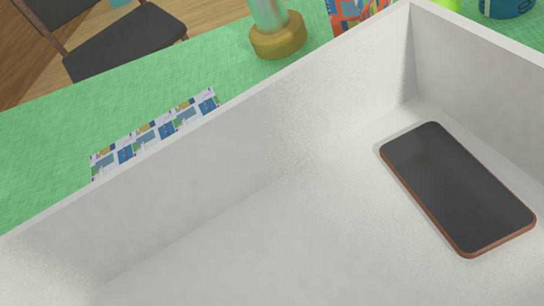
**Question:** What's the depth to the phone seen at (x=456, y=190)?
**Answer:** 345 millimeters.

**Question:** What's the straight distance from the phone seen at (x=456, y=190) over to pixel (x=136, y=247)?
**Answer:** 319 millimeters.

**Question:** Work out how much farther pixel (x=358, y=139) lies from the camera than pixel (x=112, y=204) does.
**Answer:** 67 millimeters.

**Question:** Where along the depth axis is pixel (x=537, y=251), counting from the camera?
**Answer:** 300 millimeters.

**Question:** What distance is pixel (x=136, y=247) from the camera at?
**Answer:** 410 millimeters.

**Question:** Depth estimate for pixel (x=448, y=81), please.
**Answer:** 373 millimeters.

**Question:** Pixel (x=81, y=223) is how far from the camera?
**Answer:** 362 millimeters.

